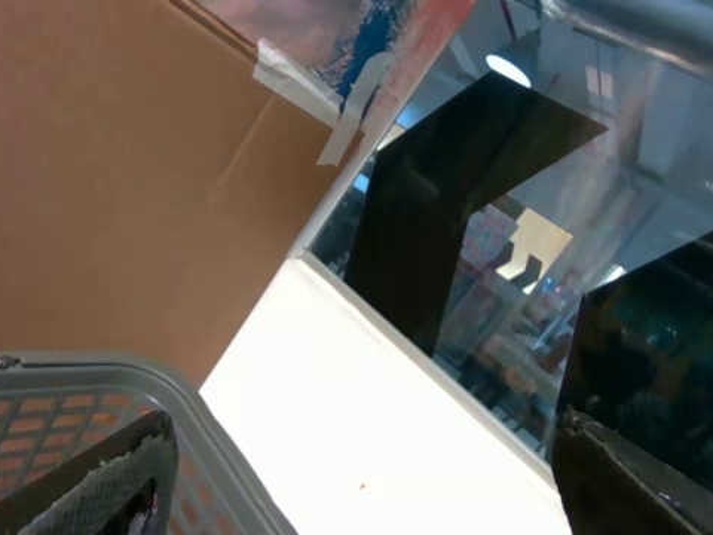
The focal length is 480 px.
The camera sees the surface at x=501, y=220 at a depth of 0.712 metres.
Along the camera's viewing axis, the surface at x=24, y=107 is 0.423 metres out.
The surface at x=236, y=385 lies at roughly 0.852 metres from the camera.
